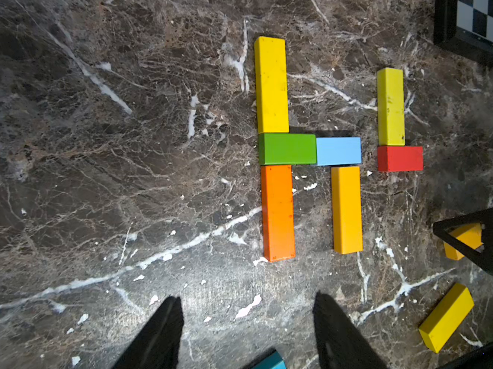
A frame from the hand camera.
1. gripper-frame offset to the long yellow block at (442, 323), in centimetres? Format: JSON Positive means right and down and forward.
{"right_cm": 25.7, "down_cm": 23.1, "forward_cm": 14.0}
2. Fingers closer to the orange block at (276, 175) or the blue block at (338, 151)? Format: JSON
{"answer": "orange block"}
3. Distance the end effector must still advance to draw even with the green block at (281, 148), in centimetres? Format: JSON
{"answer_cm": 17.0}
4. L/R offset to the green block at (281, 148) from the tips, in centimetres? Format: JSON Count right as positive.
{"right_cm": 3.7}
